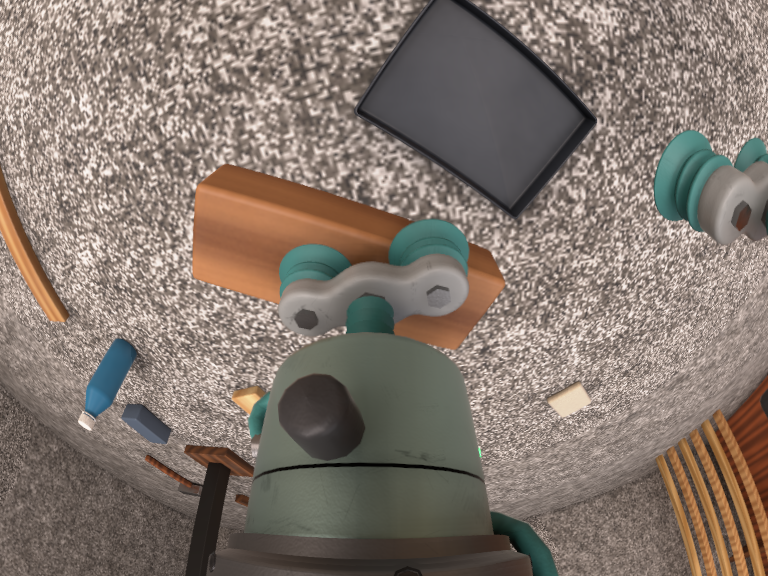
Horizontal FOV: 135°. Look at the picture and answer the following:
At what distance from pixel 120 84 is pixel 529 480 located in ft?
5.352

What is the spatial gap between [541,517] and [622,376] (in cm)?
189.8

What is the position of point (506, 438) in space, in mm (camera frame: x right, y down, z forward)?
(334, 410, 781)

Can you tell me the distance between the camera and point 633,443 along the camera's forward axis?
1.011 m

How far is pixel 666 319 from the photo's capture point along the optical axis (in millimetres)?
517

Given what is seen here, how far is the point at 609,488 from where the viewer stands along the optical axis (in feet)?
5.343

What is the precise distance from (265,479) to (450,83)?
347 mm

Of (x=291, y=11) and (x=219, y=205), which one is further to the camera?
(x=291, y=11)

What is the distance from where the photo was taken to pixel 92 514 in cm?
111.0

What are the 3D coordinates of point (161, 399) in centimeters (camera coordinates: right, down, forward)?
(-56.2, 28.1, 65.6)

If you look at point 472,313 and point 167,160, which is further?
point 167,160

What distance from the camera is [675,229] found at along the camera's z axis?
1.255ft

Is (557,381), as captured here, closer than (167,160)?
No

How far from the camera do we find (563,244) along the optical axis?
40.5cm

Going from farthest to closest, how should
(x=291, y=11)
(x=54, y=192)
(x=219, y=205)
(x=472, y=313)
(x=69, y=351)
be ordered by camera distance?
(x=69, y=351), (x=54, y=192), (x=291, y=11), (x=472, y=313), (x=219, y=205)

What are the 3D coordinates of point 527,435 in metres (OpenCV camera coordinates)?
(0.399, 0.410, 0.782)

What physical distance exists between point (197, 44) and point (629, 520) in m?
3.053

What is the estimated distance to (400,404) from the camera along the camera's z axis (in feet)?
0.183

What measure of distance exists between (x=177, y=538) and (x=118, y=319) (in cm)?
262.0

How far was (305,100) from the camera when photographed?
292mm

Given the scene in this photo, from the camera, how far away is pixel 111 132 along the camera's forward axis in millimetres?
280

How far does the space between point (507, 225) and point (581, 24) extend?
0.271m

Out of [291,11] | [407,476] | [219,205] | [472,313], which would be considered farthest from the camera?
[291,11]
